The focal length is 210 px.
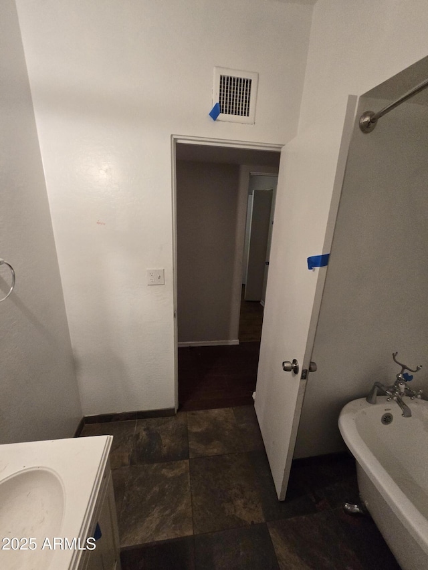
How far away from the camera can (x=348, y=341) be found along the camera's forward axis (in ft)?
3.86

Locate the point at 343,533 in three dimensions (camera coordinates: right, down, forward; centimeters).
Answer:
(66, 126, 109)

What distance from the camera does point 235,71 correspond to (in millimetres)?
1158

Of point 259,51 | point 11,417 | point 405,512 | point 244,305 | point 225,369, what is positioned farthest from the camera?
point 244,305

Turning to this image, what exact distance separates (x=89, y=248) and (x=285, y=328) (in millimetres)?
1254

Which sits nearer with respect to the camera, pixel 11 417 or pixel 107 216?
pixel 11 417

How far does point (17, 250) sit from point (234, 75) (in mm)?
1421

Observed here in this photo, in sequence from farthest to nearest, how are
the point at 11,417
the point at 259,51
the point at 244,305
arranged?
the point at 244,305, the point at 259,51, the point at 11,417

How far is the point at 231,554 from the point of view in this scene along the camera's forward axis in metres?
1.01

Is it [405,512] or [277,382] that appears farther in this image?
[277,382]

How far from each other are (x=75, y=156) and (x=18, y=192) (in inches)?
14.3

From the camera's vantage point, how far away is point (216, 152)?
166 centimetres

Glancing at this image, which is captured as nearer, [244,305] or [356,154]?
[356,154]

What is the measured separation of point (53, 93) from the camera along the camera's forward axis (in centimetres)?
108

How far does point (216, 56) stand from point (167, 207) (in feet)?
2.68

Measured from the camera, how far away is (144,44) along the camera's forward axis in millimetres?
1084

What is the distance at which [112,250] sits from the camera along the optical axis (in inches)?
52.5

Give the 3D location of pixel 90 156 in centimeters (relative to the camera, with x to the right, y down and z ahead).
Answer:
(-68, -71, 118)

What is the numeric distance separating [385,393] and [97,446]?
4.92 feet

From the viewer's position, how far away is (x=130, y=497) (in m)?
1.21

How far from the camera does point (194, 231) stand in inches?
92.8

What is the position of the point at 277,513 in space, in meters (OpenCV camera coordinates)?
(0.34, 1.24, 1.16)

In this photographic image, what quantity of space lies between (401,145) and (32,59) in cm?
176
